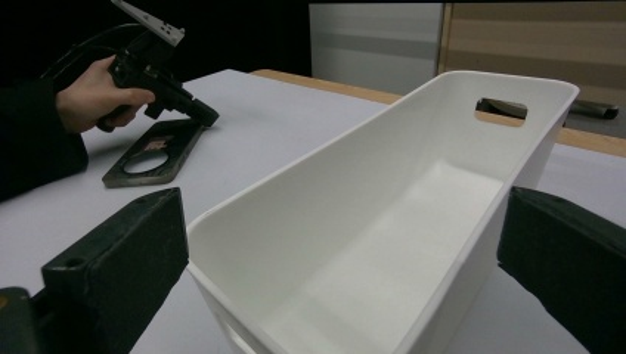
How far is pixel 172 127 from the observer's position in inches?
17.94

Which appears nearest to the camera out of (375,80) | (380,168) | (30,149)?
(380,168)

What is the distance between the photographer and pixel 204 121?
0.45m

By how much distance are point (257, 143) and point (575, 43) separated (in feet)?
4.17

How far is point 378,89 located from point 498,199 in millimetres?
1673

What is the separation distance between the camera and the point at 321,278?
0.721ft

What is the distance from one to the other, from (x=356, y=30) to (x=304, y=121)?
138.9 centimetres

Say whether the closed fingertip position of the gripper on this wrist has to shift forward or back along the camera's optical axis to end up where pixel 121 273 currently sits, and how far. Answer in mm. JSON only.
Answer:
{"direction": "back", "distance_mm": 50}

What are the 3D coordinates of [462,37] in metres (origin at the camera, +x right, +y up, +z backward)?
(0.635, 0.587, -1.345)

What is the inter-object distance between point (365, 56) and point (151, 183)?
1541 millimetres

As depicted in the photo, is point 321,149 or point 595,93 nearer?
point 321,149

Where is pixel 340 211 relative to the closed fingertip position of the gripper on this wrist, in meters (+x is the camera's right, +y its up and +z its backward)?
(0.010, -0.018, -0.109)

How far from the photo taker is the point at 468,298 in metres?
0.17

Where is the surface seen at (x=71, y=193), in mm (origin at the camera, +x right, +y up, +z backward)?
(-263, -19, -347)

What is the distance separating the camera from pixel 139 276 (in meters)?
0.07

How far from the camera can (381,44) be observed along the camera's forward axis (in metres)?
1.59

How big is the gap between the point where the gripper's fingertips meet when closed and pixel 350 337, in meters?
0.11

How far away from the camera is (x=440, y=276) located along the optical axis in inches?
8.50

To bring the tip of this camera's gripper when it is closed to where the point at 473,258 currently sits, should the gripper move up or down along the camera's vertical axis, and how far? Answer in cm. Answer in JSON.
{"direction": "down", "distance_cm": 2.6}

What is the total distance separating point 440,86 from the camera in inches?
11.04

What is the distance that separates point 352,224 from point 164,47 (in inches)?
12.42

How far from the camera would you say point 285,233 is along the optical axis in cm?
18.5

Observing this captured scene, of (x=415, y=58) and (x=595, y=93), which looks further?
(x=415, y=58)

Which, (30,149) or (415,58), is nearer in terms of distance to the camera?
(30,149)

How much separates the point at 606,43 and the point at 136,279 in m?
1.48

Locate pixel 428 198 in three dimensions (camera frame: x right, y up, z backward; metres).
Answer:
(0.104, -0.020, -0.287)

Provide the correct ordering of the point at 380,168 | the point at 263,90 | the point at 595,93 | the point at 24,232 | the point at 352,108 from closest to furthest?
1. the point at 380,168
2. the point at 24,232
3. the point at 352,108
4. the point at 263,90
5. the point at 595,93
